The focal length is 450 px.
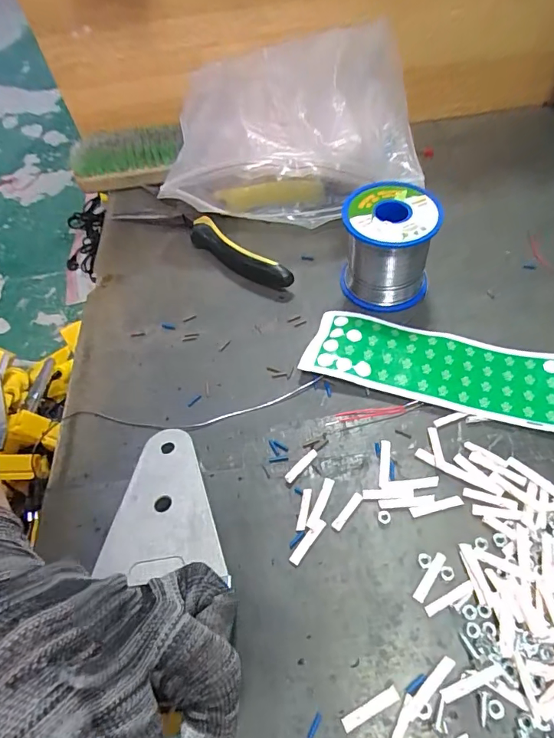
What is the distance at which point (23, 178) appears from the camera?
2.219 meters

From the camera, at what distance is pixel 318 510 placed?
9.77 inches

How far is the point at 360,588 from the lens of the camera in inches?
8.87

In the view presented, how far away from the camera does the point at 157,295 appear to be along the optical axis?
1.191 feet

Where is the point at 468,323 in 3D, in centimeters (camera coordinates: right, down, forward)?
(13.9, -3.3, 32.0)

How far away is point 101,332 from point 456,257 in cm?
28.1

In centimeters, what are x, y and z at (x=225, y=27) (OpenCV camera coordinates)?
(-4.7, -32.2, 44.2)

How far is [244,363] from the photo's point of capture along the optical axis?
321 millimetres

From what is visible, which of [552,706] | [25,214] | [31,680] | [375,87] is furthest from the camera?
[25,214]

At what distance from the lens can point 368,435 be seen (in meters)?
0.277

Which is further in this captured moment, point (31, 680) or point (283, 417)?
point (283, 417)

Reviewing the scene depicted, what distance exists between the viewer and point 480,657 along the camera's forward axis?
0.199 meters

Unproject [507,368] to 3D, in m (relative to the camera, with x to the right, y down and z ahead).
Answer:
(0.154, 0.000, 0.292)

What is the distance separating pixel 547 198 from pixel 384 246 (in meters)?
0.203

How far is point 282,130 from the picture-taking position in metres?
0.368

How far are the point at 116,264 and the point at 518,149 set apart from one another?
402mm

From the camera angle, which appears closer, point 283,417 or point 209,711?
point 209,711

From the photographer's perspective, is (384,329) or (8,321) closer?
(384,329)

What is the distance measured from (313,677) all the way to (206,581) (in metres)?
0.075

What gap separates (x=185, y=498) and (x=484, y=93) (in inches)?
20.28

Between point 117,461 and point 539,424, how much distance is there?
0.259 metres

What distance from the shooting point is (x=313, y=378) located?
30.2 cm

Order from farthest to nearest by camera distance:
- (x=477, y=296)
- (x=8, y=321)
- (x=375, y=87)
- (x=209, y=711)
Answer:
(x=8, y=321) > (x=375, y=87) > (x=477, y=296) > (x=209, y=711)
